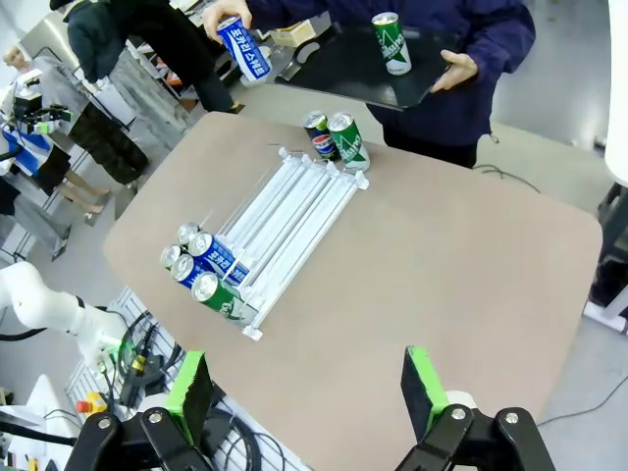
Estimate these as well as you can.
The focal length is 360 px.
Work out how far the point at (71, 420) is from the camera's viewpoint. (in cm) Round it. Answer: 87 cm from the camera.
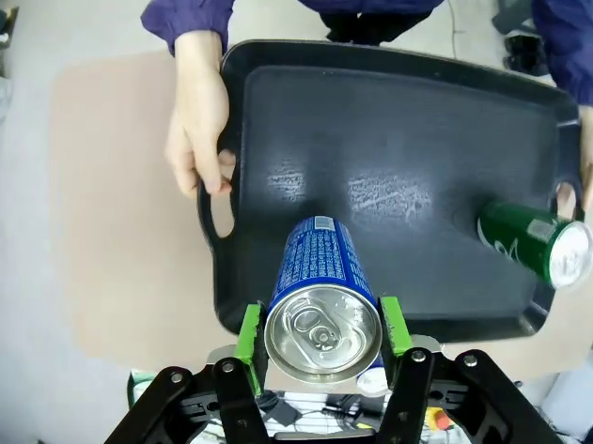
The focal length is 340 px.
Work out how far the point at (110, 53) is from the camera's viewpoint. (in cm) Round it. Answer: 131 cm from the camera.
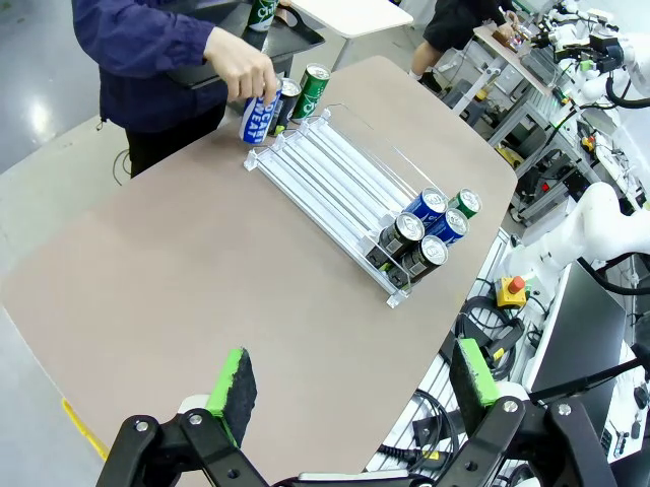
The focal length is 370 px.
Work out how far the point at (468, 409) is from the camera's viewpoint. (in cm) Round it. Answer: 11 cm from the camera.
